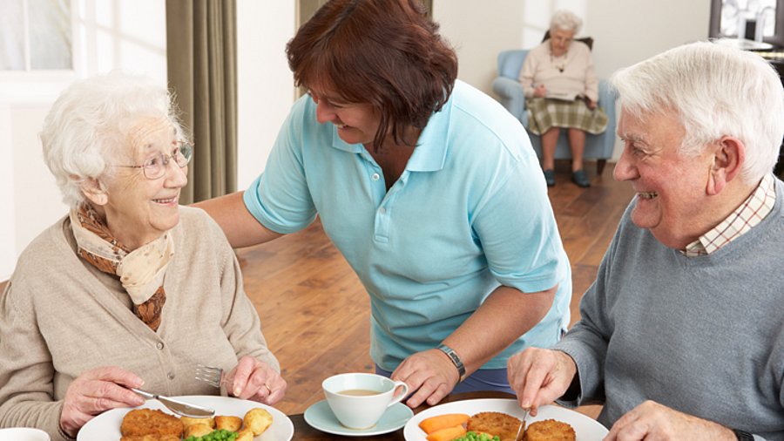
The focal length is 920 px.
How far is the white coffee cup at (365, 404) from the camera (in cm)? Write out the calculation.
Endpoints: (323, 391), (409, 391)
Physical size ≈ 12.9 cm
Size in pixels = 409 - 323 = 86 px
Depth = focal length × physical size / size in pixels = 920 × 12.9 / 86 = 138.0 cm
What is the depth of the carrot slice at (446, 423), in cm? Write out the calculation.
Endpoints: (420, 428), (469, 415)
Physical size ≈ 7.7 cm
Size in pixels = √((469 - 420)² + (428 - 415)²) = 51 px
Depth = focal length × physical size / size in pixels = 920 × 7.7 / 51 = 138.9 cm
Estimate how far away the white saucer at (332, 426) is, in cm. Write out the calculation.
Endpoints: (303, 415), (410, 419)
Physical size ≈ 16.4 cm
Size in pixels = √((410 - 303)² + (419 - 415)²) = 107 px
Depth = focal length × physical size / size in pixels = 920 × 16.4 / 107 = 141.0 cm
